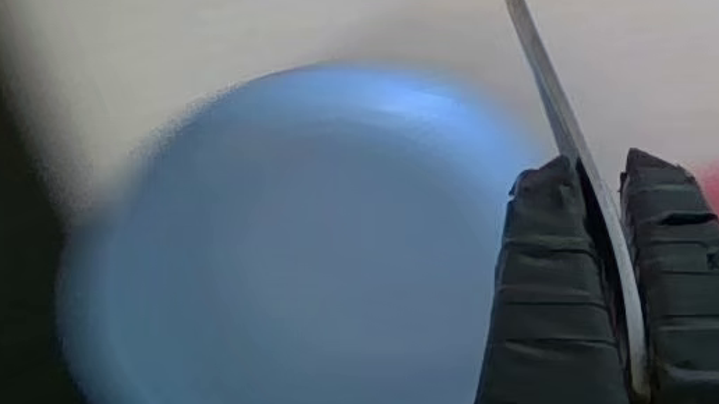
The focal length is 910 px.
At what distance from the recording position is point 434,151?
444 mm

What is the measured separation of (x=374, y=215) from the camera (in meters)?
0.44

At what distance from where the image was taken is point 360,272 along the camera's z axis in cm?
42.3

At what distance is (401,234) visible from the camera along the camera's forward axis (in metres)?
0.43

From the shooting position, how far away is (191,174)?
0.44 meters

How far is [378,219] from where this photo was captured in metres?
0.43

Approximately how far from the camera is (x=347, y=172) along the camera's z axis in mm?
447

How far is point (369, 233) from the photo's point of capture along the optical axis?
432 mm

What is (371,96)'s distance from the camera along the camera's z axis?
1.481 feet
